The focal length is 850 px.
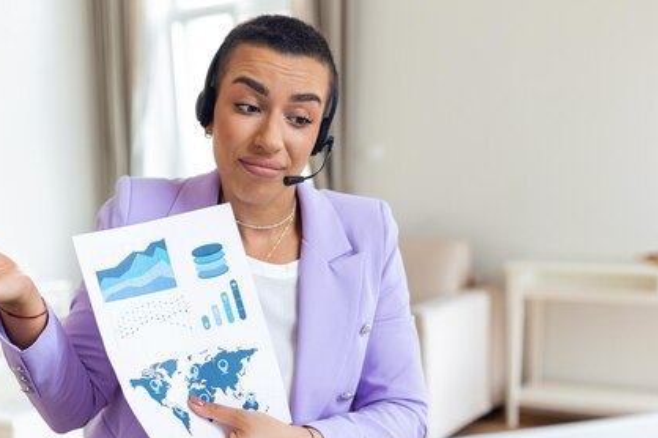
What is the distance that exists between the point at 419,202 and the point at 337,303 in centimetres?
361

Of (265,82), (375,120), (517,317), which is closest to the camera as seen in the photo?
(265,82)

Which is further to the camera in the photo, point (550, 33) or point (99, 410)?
point (550, 33)

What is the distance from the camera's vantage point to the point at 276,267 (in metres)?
1.19

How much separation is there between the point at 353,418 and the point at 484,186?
353 centimetres

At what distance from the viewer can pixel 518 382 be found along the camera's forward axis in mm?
4131

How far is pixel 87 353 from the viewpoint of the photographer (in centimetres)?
111

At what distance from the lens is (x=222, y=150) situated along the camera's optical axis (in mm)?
1095

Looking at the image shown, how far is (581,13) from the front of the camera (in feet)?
13.9

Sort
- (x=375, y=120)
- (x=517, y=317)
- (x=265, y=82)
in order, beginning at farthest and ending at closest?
(x=375, y=120) → (x=517, y=317) → (x=265, y=82)

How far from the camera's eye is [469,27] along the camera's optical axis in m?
4.53

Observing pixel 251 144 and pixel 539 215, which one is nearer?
pixel 251 144

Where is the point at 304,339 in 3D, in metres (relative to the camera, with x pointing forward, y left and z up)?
(1.13, 0.03, -0.16)

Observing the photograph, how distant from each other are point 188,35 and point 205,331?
16.0 feet

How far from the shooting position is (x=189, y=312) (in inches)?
38.2

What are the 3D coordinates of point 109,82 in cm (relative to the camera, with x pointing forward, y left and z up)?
(559, 145, 90)

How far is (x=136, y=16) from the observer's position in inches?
217

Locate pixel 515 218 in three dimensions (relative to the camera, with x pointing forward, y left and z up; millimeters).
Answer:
(4462, -955, 2)

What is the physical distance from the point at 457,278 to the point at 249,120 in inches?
129

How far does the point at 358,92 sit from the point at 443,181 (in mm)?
719

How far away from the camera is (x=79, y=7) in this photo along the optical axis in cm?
564

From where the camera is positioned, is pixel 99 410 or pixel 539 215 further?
pixel 539 215

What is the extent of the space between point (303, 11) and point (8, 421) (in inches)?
124
